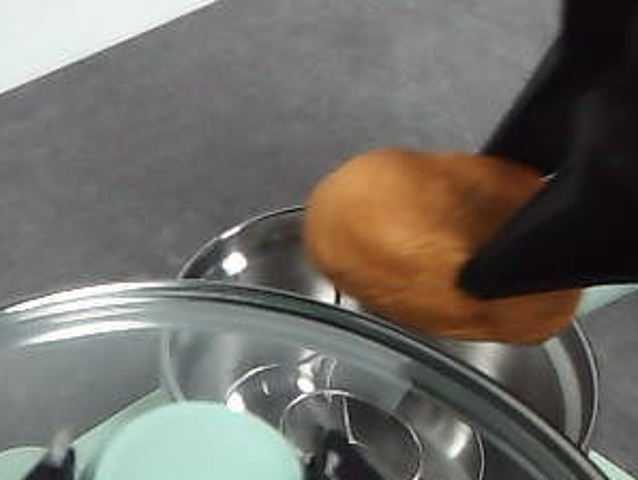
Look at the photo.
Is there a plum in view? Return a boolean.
False
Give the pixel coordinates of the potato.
(416,243)
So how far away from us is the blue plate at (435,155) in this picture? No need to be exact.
Not found.
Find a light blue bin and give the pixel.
No light blue bin in view.
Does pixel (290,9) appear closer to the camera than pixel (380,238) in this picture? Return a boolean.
False
